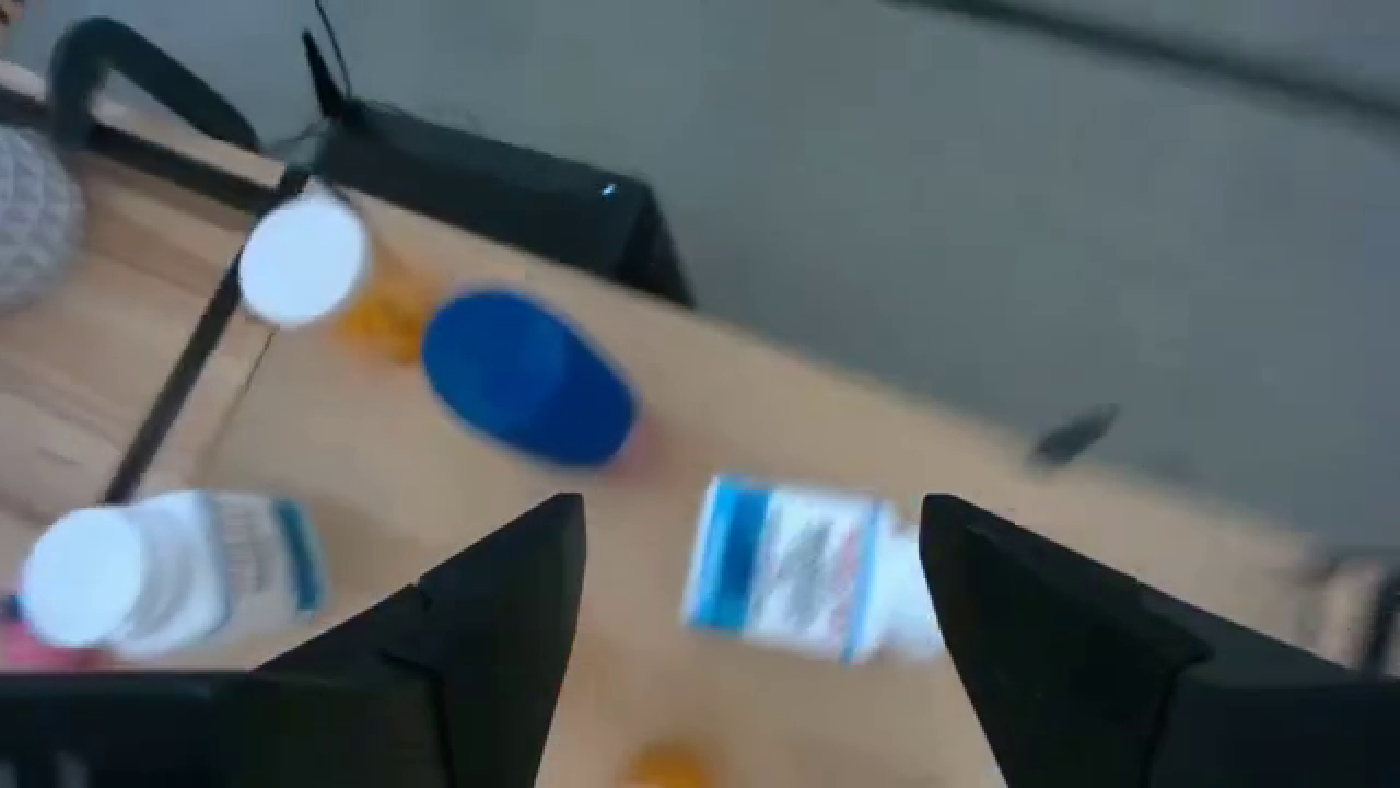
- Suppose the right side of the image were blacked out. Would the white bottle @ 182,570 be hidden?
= no
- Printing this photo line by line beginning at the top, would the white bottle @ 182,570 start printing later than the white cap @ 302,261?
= yes
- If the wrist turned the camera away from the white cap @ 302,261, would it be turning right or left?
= right
